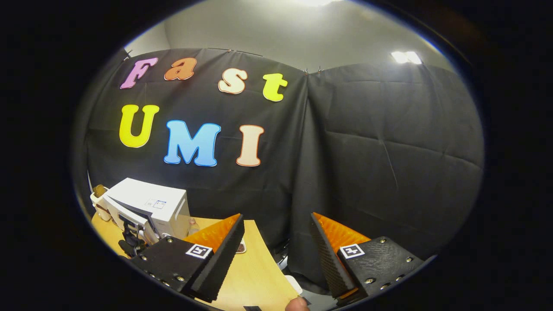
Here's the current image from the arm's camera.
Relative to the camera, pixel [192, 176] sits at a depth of 0.738 m.
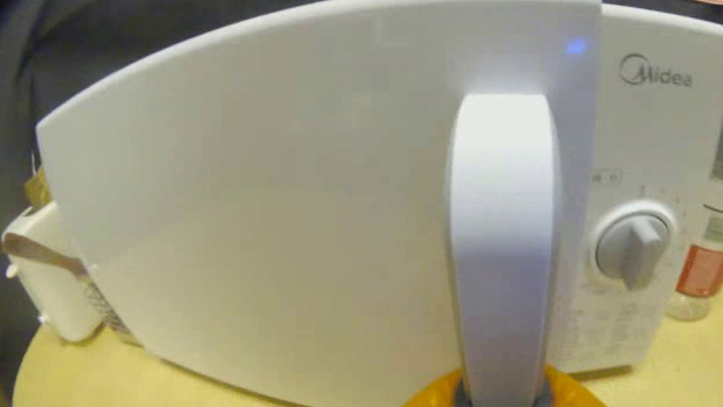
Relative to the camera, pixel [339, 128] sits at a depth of 0.096 m.
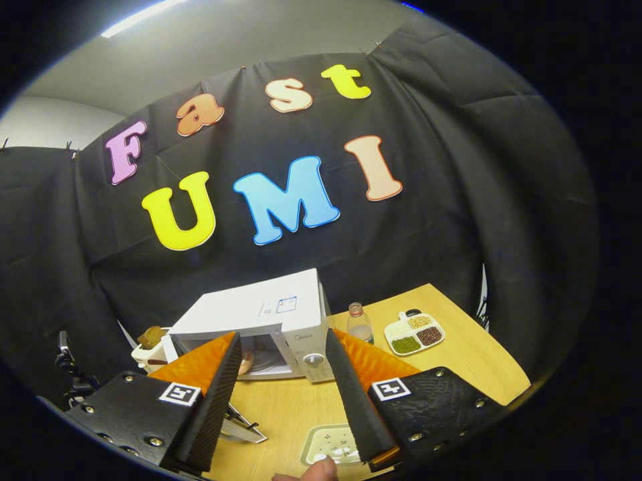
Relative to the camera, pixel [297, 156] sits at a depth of 0.741 m.
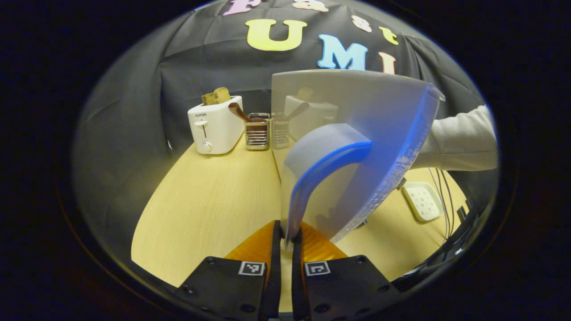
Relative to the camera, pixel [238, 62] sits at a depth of 0.495 m.
